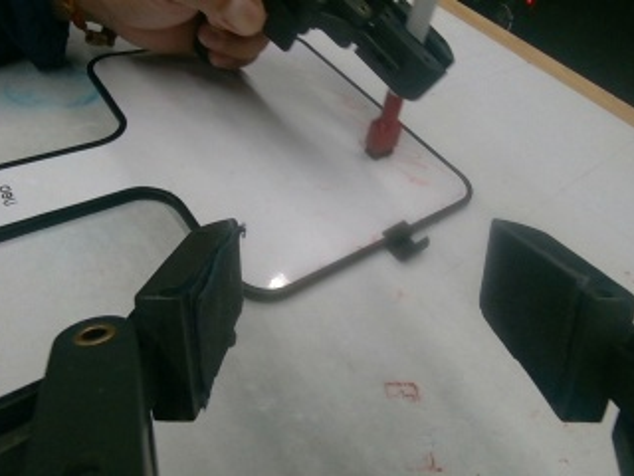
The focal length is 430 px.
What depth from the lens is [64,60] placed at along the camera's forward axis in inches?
10.42

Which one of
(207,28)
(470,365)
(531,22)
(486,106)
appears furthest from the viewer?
(531,22)

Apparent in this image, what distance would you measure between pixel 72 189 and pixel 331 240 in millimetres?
121

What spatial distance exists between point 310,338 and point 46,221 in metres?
0.123

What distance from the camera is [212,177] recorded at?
22.0 cm

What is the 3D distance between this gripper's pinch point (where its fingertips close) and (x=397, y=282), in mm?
96

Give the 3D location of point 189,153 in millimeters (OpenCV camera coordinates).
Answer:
(-67, -44, 228)

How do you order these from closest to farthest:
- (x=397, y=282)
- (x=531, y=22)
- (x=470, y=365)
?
(x=470, y=365) < (x=397, y=282) < (x=531, y=22)

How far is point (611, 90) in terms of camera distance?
4.840ft

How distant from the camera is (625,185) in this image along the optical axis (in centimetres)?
30.1

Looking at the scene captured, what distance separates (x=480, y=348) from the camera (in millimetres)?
188

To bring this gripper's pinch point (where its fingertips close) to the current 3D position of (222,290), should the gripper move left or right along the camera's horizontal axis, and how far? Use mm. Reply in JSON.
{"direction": "left", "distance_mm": 31}

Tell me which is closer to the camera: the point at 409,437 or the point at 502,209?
the point at 409,437

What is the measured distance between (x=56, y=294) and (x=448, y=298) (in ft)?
0.548

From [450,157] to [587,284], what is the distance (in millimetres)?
223

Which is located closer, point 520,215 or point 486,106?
point 520,215

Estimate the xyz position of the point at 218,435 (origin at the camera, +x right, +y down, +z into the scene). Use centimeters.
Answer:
(-3.3, 6.7, 14.6)

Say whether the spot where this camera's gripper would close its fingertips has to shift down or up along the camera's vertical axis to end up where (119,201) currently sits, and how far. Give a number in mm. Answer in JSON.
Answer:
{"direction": "up", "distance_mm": 23}

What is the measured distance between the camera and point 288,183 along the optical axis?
0.228 m

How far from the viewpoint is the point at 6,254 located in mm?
175

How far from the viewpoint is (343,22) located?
19.0 cm

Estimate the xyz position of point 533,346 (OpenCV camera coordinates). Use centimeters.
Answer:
(4.2, 2.1, 8.2)

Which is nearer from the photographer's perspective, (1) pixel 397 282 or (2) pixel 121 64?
(1) pixel 397 282

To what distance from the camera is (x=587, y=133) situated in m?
0.340

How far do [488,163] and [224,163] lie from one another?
17.3cm

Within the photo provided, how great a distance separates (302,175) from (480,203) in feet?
0.356

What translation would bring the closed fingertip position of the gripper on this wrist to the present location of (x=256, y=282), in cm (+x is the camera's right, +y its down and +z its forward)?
(-3.7, 1.3, 7.2)
